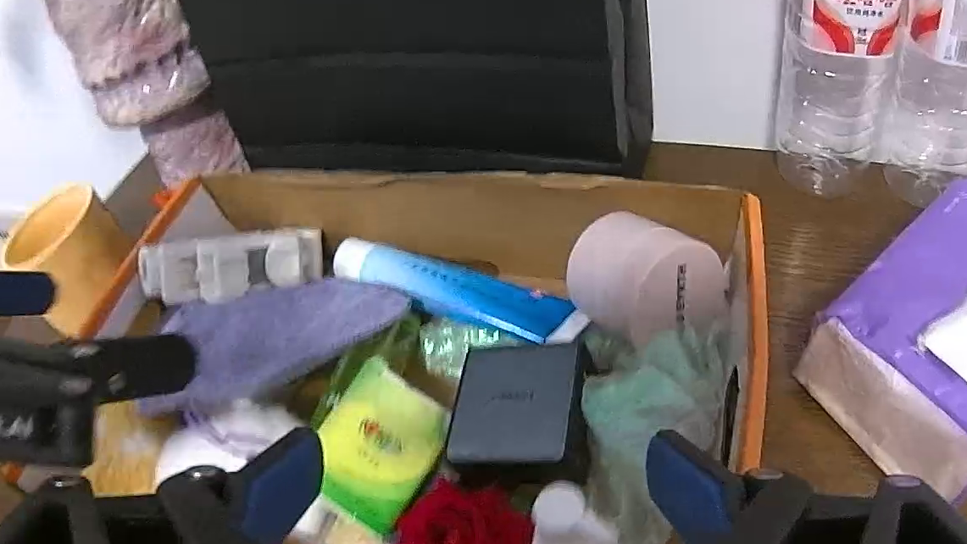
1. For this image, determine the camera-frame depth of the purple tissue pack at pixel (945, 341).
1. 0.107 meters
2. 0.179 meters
2
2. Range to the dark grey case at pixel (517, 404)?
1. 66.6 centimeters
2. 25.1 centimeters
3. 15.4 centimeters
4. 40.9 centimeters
2
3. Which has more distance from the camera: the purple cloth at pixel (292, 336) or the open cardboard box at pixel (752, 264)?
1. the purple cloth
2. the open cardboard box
1
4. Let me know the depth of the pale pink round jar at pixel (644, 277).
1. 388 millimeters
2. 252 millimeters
2
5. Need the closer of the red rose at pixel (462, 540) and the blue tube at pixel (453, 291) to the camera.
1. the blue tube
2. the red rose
2
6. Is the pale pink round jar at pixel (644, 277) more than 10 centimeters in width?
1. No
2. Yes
1
